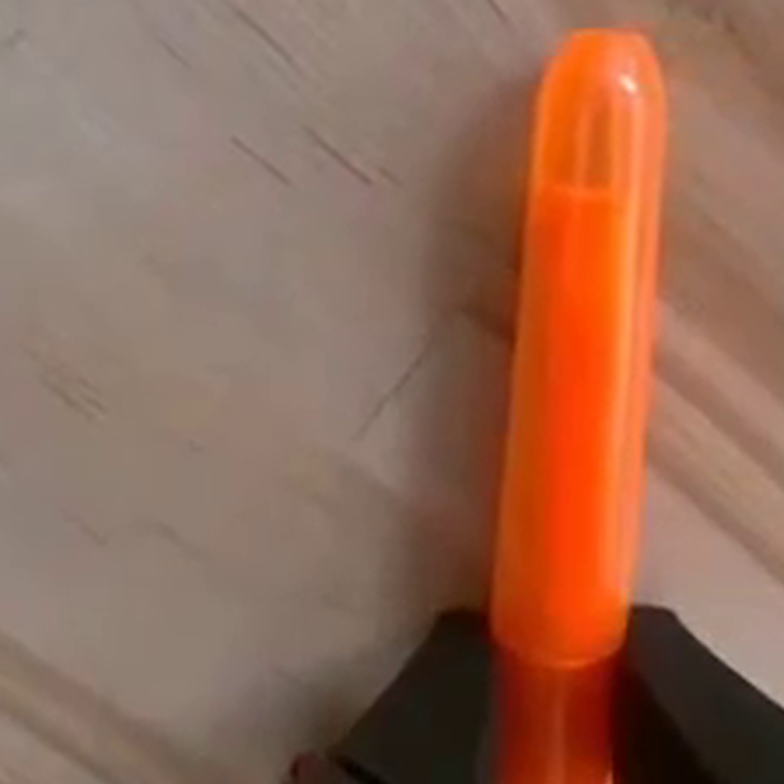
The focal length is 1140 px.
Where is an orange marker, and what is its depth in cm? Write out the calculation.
Pixel: (572, 327)
Edges: (496, 504), (643, 513)
Size in the image = √((643 − 496)² + (513 − 504)²) = 147 px
Physical size ≈ 1.2 cm
Depth = focal length × physical size ÷ size in the image = 1140 × 1.2 ÷ 147 = 9.3 cm
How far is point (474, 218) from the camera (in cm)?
8.7
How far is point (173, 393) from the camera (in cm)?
9.2
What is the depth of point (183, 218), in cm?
8.7
